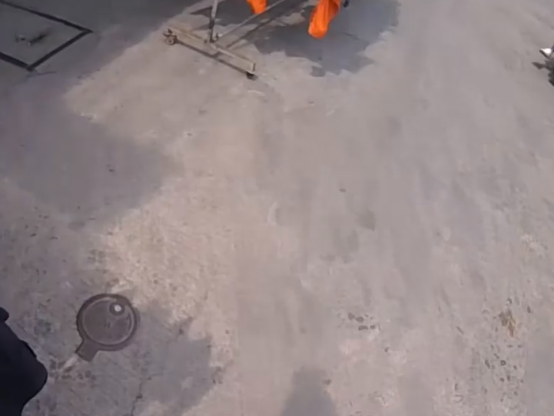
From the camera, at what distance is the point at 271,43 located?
255.2cm

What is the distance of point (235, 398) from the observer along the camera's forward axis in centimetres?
131.7

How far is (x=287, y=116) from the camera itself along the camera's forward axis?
2.146m

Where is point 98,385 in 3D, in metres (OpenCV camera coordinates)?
(-0.499, 0.507, 1.204)

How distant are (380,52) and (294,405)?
2.206m

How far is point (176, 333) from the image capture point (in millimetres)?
1393

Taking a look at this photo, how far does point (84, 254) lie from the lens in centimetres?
145.4

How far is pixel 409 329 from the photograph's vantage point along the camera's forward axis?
163.3 cm

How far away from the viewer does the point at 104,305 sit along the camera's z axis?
1.374 metres

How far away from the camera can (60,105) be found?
184.0 centimetres

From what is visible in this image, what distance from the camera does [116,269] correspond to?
1.473m

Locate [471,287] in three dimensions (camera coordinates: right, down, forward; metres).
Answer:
(0.823, 0.309, 1.830)

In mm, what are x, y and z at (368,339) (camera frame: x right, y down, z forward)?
(327, 442, 1564)
